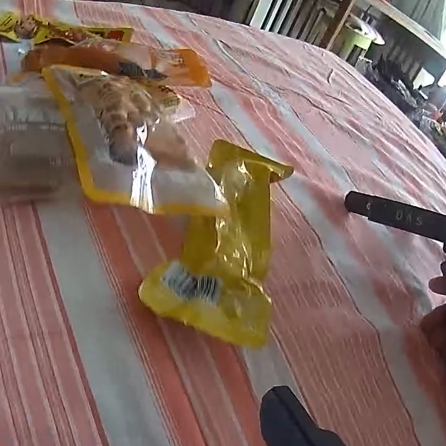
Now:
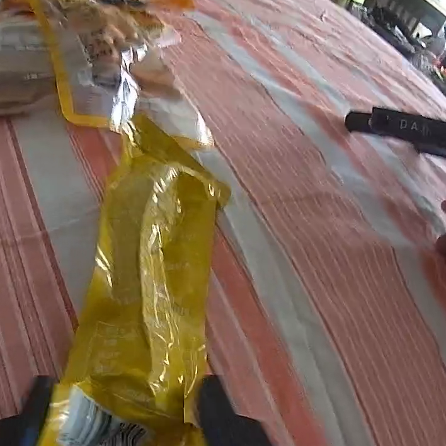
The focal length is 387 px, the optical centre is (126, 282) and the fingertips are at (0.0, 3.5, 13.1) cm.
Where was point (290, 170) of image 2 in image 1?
[289, 259]
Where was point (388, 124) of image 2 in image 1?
[385, 212]
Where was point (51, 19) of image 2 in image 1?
[67, 95]
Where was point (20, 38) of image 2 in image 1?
[44, 115]
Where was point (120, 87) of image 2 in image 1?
[137, 162]
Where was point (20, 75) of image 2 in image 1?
[45, 160]
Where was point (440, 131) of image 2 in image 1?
[433, 222]
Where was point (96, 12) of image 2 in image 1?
[109, 86]
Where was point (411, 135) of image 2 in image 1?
[406, 225]
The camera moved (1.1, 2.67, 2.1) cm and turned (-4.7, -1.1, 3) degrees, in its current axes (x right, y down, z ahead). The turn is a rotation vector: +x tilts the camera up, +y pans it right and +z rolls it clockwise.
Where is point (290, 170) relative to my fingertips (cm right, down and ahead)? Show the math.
Match in image 1: (289, 259)
Lens distortion: too large to triangulate
Depth by eye ≈ 20.1 cm
Right of the camera ≈ 9.4 cm
Down from the camera ≈ -6.4 cm
Offset = (right, down, depth) - fingertips = (9.4, -6.4, 20.1) - (0.0, 3.5, 13.1) = (9.4, -9.9, 7.0) cm
Between the fingers? no
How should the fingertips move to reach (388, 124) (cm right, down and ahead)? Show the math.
Match in image 1: (385, 212)
Lens distortion: too large to triangulate
Depth by eye ≈ 19.8 cm
Right of the camera ≈ 17.4 cm
Down from the camera ≈ -10.5 cm
Offset = (right, down, depth) - fingertips = (17.4, -10.5, 19.8) - (0.0, 3.5, 13.1) = (17.4, -14.0, 6.7) cm
Between the fingers? no
